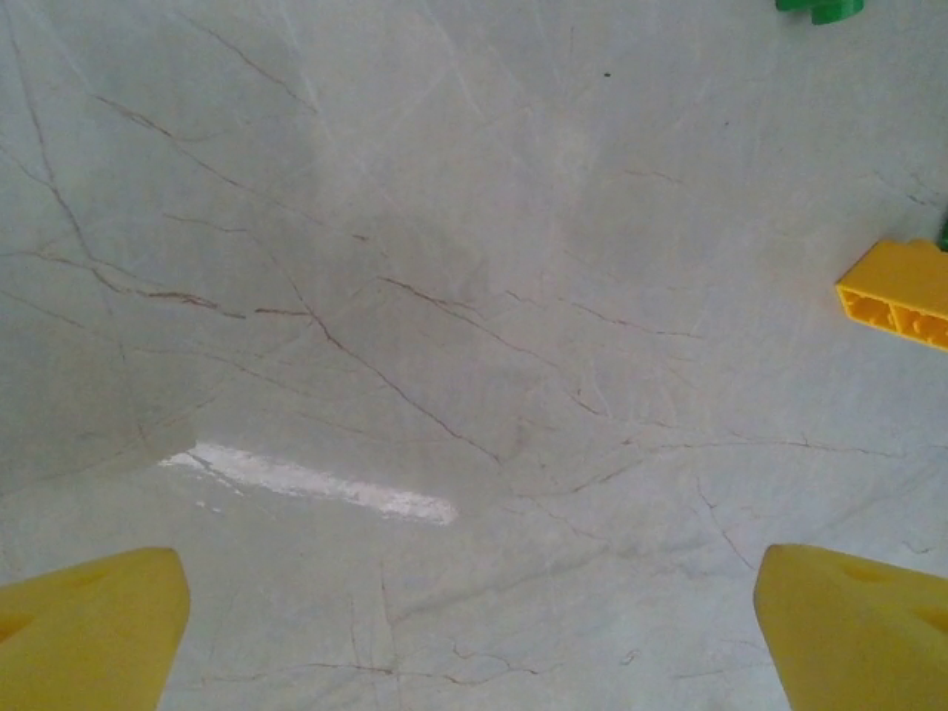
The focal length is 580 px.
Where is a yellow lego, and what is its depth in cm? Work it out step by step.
Pixel: (893, 292)
Opposite edges: (892, 242), (892, 332)
Size in the image = 332 − 242 = 90 px
Physical size ≈ 2.6 cm
Distance from the camera = focal length × physical size / size in the image = 580 × 2.6 / 90 = 16.8 cm
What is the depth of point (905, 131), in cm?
15.4
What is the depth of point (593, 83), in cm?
11.6
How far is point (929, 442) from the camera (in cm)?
22.1
